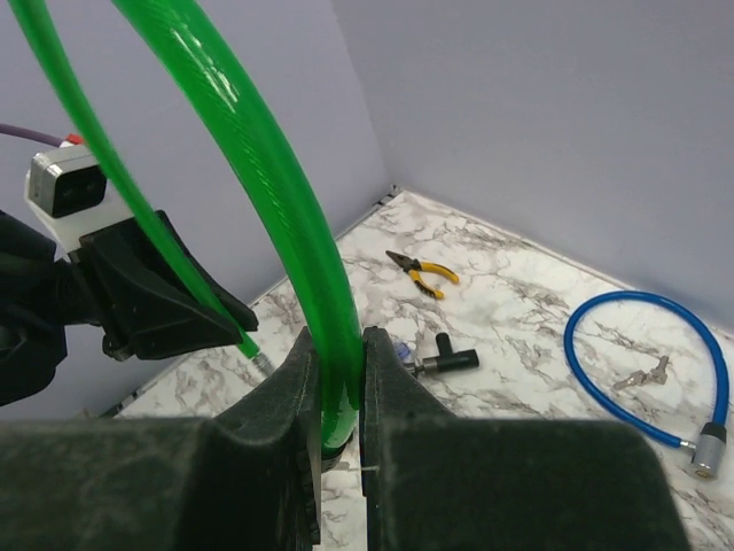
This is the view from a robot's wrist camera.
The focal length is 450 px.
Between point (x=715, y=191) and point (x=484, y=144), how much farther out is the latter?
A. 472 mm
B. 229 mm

B. 229 mm

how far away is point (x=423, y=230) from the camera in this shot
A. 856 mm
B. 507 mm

A. 856 mm

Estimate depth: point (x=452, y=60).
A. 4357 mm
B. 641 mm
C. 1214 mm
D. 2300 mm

B. 641 mm

